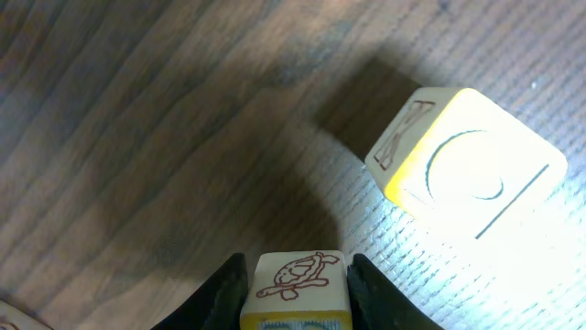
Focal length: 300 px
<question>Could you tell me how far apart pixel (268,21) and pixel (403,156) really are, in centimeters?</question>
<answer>5.7 cm.</answer>
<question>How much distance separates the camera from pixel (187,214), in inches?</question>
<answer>4.2 in.</answer>
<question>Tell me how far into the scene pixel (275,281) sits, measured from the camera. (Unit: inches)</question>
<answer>3.5 in.</answer>
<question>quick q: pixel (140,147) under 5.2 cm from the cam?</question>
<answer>No.</answer>
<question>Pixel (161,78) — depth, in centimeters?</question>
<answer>9.6 cm.</answer>
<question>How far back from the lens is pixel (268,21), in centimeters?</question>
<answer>8.9 cm.</answer>
